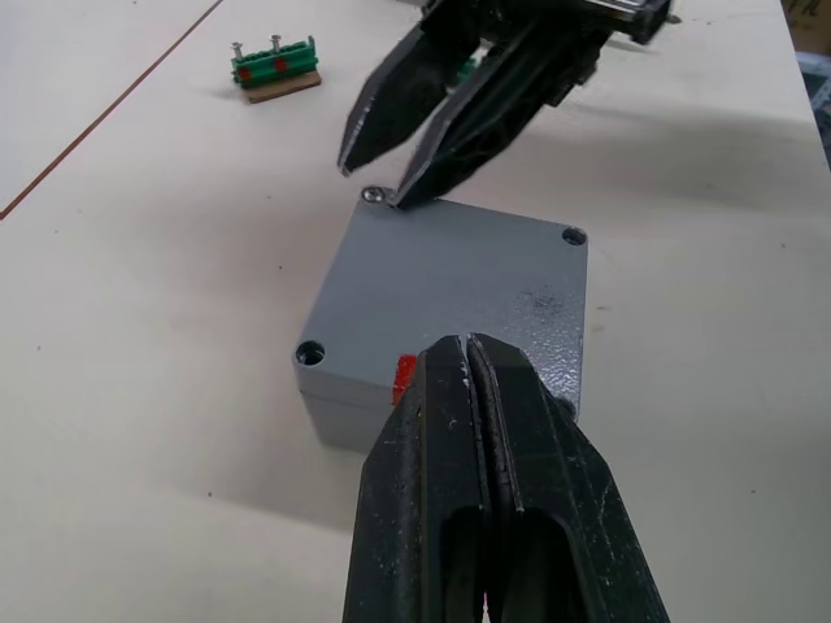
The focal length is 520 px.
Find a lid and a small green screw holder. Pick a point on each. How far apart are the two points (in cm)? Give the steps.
Lid: at (448, 279), depth ≈ 14.6 cm
Small green screw holder: at (274, 69), depth ≈ 27.6 cm
Offset in the image plane ≈ 14.8 cm
Depth offset = 27.6 - 14.6 = 13.0 cm
Total distance = sqrt(offset in the image plane^2 + depth offset^2) = sqrt(14.8^2 + 13.0^2) = 19.7 cm
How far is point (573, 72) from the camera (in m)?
0.160
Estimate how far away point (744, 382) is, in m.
0.199
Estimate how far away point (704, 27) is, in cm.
37.2
